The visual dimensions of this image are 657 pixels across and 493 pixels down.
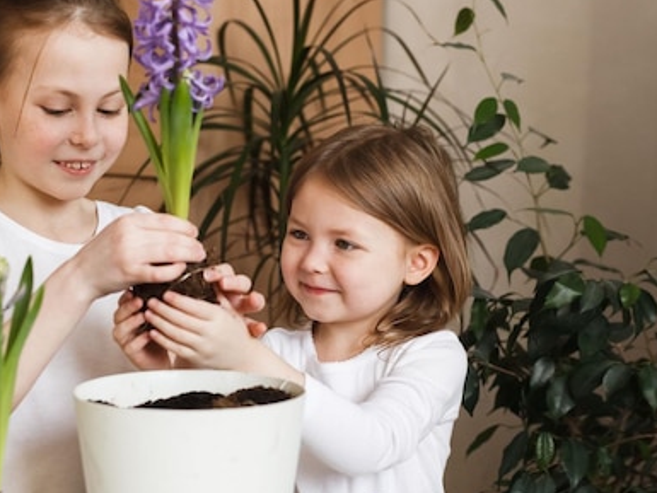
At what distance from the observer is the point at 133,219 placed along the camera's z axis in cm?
106

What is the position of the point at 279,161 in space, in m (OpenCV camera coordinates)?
(-0.08, -0.14, 2.23)

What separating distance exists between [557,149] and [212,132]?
652 millimetres

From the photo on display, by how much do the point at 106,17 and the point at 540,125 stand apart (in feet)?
4.31

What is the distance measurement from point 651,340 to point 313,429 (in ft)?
4.14

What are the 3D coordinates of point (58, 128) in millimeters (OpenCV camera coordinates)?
(-271, -118, 1306)

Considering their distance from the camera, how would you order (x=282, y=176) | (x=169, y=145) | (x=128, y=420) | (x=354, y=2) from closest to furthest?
1. (x=128, y=420)
2. (x=169, y=145)
3. (x=282, y=176)
4. (x=354, y=2)

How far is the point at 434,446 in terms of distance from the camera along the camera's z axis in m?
1.36

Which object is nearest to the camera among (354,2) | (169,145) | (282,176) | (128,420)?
(128,420)

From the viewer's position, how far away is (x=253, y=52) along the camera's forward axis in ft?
8.10

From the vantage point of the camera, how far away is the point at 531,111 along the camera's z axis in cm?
252

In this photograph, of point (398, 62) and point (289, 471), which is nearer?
point (289, 471)

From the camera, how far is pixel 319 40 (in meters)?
2.63

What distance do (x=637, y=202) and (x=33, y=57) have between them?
1.40 metres

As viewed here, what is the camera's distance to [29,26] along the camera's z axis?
134 centimetres

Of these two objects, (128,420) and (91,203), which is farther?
(91,203)

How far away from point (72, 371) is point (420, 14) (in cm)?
148

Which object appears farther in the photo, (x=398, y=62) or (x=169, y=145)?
(x=398, y=62)

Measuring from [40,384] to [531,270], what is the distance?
900 mm

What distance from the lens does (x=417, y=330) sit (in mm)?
1409

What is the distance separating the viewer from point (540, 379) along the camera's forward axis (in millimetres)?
1835

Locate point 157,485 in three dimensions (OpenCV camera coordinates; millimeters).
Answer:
(-114, 159, 866)

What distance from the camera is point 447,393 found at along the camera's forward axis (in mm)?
1301
